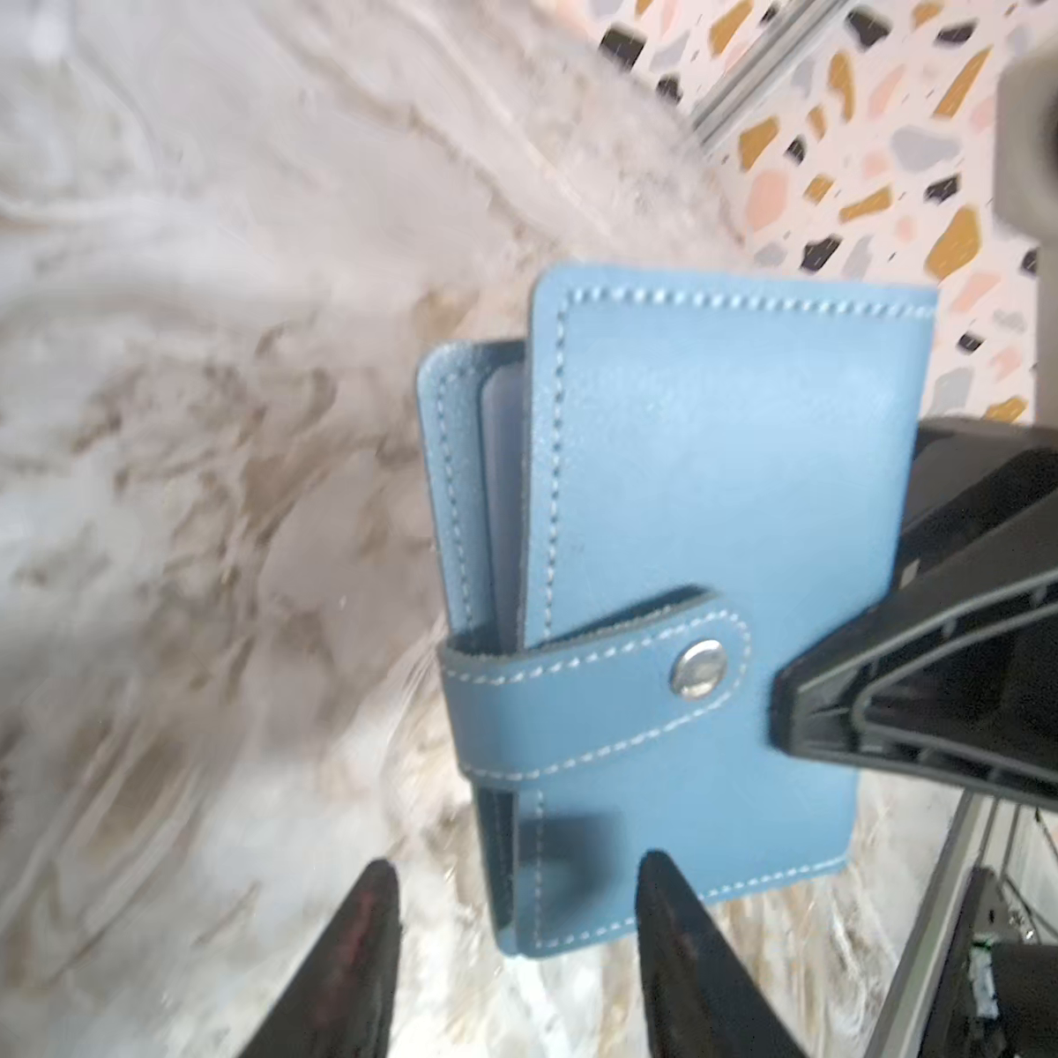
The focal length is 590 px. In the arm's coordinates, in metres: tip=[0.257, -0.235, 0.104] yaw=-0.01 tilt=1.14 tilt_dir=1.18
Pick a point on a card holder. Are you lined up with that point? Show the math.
Card holder: pixel (666, 479)
Spot straight below the gripper: (518, 886)
Gap right in the picture ~ -0.008 m (measured parallel to the ground, though from here the point appears right of the landing spot)
Gap up in the picture ~ 0.047 m
Picture right, in the arm's axes = (cos(yaw), sin(yaw)) = (cos(-0.01), sin(-0.01)) = (1.000, -0.010)
Picture up, in the arm's axes = (-sin(yaw), cos(yaw)) = (0.010, 1.000)
Move = gap right * picture right + gap up * picture up = -0.008 * (1.000, -0.010) + 0.047 * (0.010, 1.000) = (-0.008, 0.047) m
Target = tip + move = (0.257, -0.235) + (-0.008, 0.047) = (0.249, -0.188) m
Distance to move = sqrt((-0.008)**2 + 0.047**2) = 0.048 m
Lined up (within 0.02 m)? 0.048 >= 0.02, so no
